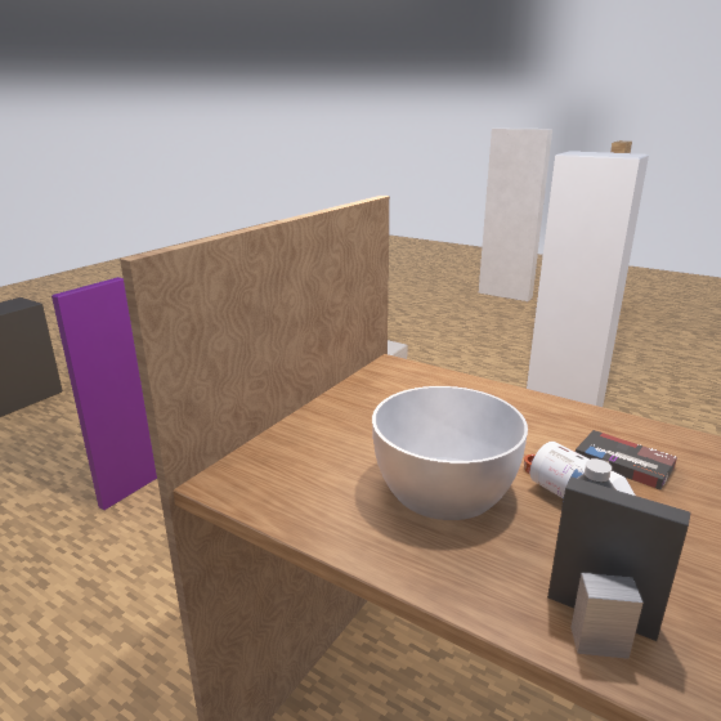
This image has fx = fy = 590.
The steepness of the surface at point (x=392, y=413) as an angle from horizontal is 86°.
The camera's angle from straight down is 66°.
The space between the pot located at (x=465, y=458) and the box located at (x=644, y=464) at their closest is 138 millimetres.
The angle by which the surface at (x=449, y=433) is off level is 69°.
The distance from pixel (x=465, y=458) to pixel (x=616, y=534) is 360 millimetres.
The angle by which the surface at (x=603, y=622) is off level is 90°.
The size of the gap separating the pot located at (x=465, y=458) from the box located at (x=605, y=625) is 179 millimetres.
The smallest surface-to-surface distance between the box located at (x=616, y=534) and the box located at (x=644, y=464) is 282 millimetres.
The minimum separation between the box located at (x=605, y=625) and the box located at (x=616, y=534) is 8 millimetres.
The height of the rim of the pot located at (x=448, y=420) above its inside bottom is 116 millimetres.
